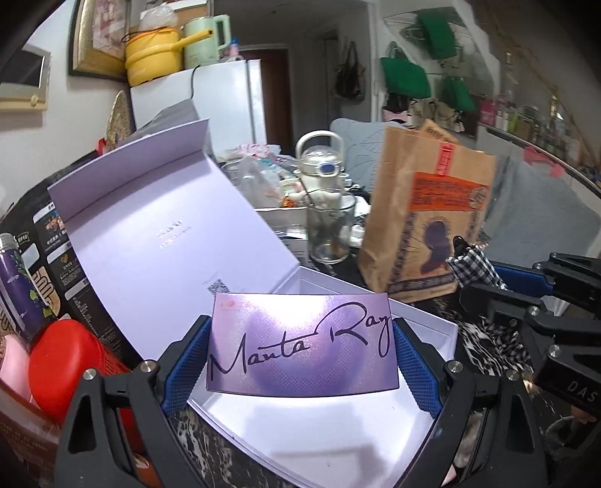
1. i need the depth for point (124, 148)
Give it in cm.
approx. 17.4 cm
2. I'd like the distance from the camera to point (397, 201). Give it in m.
approx. 0.226 m
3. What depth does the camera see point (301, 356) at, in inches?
approx. 3.7 in
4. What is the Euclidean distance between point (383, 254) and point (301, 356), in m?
approx. 0.214 m
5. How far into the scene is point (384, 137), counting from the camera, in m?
approx. 0.227 m
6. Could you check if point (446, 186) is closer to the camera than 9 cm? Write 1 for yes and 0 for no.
0
